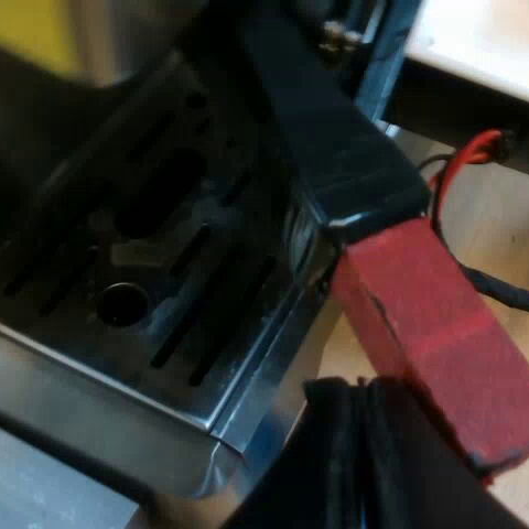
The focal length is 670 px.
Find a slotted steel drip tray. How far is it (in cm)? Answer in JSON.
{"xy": [142, 270], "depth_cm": 26.5}
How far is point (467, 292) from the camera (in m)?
0.12
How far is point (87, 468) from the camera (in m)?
0.23
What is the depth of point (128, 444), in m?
0.23
